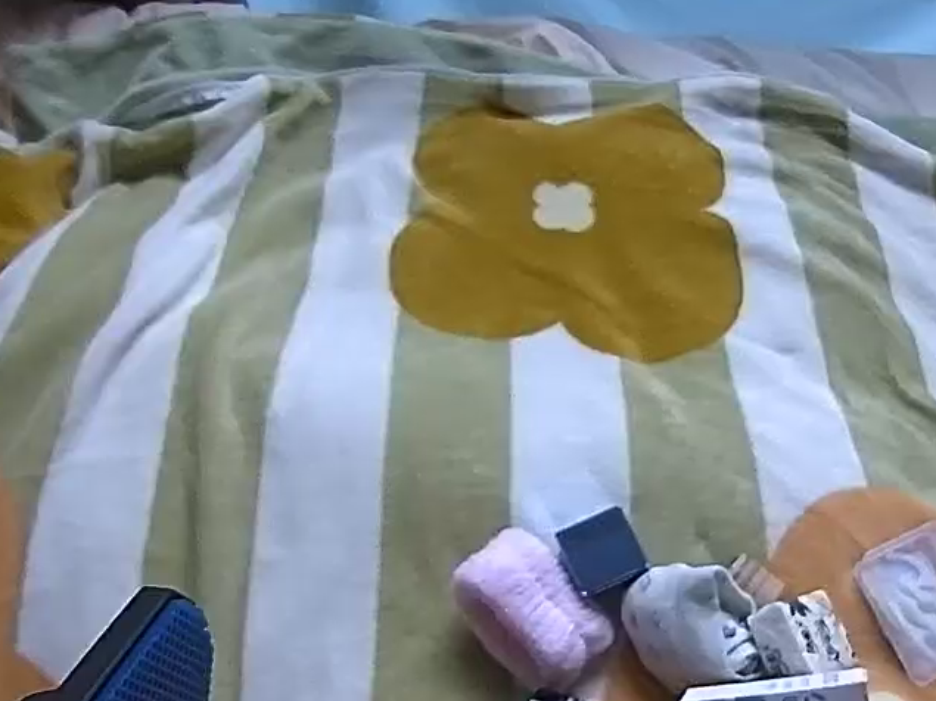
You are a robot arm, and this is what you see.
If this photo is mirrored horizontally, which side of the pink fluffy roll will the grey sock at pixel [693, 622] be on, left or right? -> left
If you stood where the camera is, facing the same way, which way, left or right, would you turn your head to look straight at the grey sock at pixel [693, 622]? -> right
